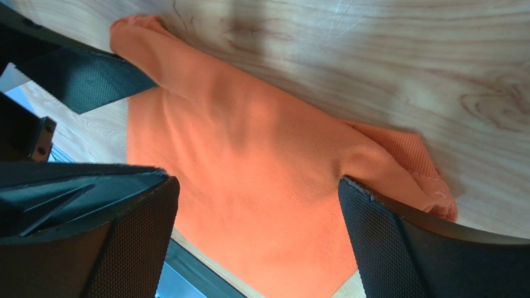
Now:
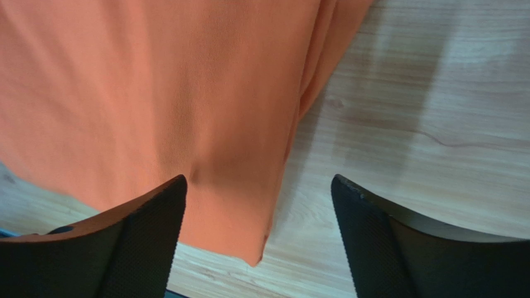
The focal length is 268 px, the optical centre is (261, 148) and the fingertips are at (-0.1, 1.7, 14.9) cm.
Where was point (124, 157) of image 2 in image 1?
[219, 226]
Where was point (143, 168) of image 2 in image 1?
[231, 239]
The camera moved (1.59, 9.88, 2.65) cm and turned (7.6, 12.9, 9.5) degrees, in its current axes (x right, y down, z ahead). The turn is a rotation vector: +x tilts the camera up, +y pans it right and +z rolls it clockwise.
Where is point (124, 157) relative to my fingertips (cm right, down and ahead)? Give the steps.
In image 1: (219, 226)
Lens distortion: small
Corrected for the turn = (219, 226) rotated by (-7.6, -12.9, -9.5) degrees = (169, 284)
Parallax in y = 284 - 157 = 127 px
Pixels from centre = 284 - 148 = 136 px
Depth = (focal length · move down - pixels from centre · move ahead) / parallax = (268 · 9.88 - 136 · 2.65) / 127 = (2647.84 - 360.4) / 127 = 2287.44 / 127 = 18.0 cm
Right of the camera = (x - centre x) · depth / focal length = (124 - 261) · 18.0 / 268 = -9.2 cm
Down from the camera = (y - centre y) · depth / focal length = (157 - 148) · 18.0 / 268 = 0.6 cm
Offset = (right, down, depth) - fingertips = (-9.2, 0.6, 18.0) - (-0.1, 1.7, 14.9) = (-9.1, -1.1, 3.1) cm
If I closed now, would that point be between the fingertips? no
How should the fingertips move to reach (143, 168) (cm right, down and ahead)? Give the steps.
In image 1: (231, 239)
Lens distortion: small
Corrected for the turn = (231, 239) rotated by (-7.6, -12.9, -9.5) degrees = (184, 296)
Parallax in y = 296 - 168 = 128 px
Pixels from centre = 296 - 148 = 148 px
Depth = (focal length · move down - pixels from centre · move ahead) / parallax = (268 · 9.88 - 148 · 2.65) / 128 = (2647.84 - 392.2) / 128 = 2255.64 / 128 = 17.6 cm
Right of the camera = (x - centre x) · depth / focal length = (143 - 261) · 17.6 / 268 = -7.7 cm
Down from the camera = (y - centre y) · depth / focal length = (168 - 148) · 17.6 / 268 = 1.3 cm
Offset = (right, down, depth) - fingertips = (-7.7, 1.3, 17.6) - (-0.1, 1.7, 14.9) = (-7.6, -0.4, 2.7) cm
If I closed now, would that point be between the fingertips? no
